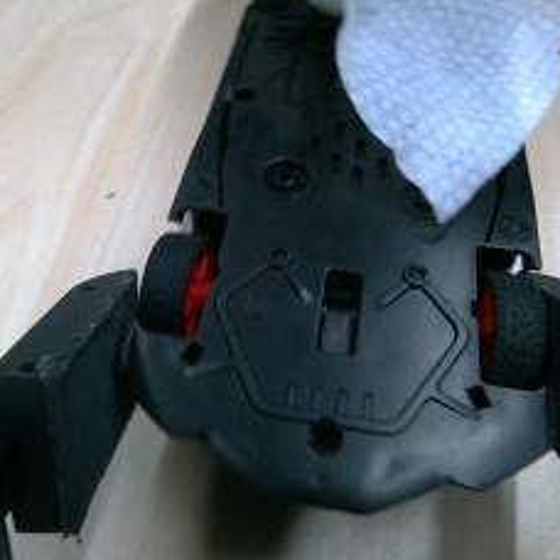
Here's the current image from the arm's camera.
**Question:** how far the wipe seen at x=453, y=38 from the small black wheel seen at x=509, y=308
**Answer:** 2 inches.

